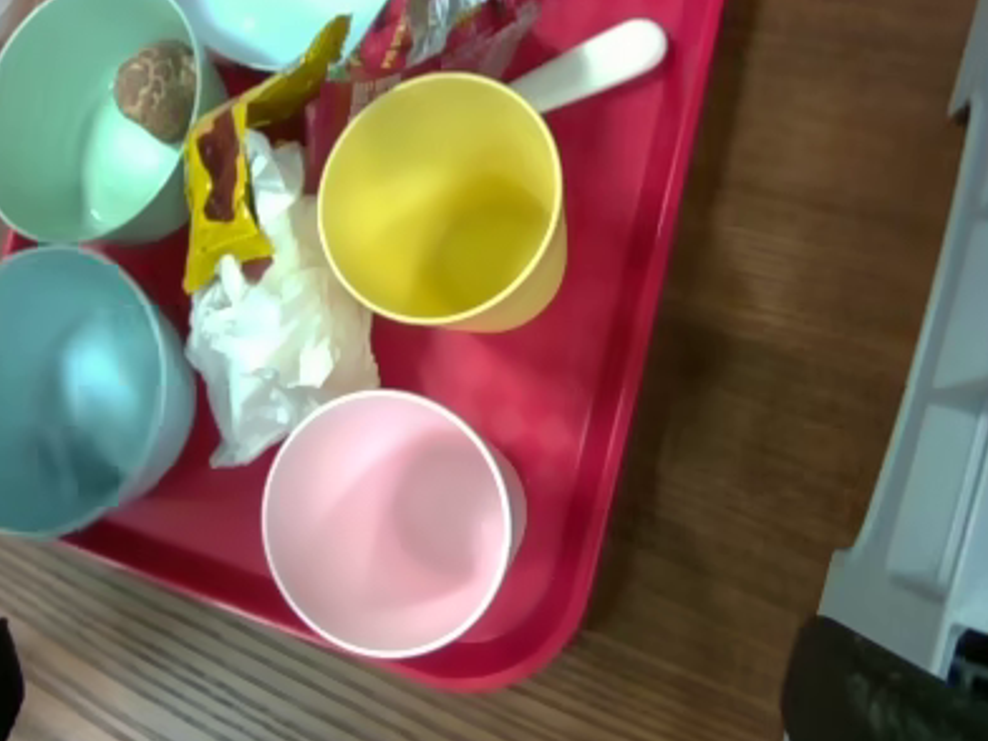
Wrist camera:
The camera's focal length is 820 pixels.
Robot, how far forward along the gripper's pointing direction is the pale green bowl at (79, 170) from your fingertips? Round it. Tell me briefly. 33cm or so.
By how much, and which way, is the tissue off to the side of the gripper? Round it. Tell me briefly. Around 4cm to the left.
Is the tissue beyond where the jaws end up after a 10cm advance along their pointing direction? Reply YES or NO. YES
